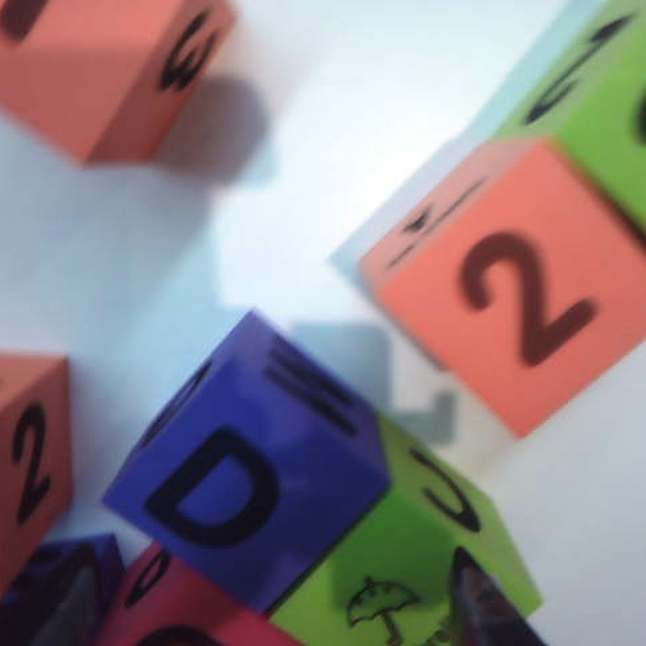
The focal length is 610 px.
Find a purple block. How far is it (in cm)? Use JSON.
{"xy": [259, 464], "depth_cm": 14.5}
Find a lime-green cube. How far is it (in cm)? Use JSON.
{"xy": [645, 101], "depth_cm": 12.6}
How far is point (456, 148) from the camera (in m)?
0.17
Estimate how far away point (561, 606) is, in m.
0.22
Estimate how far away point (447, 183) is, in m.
0.16
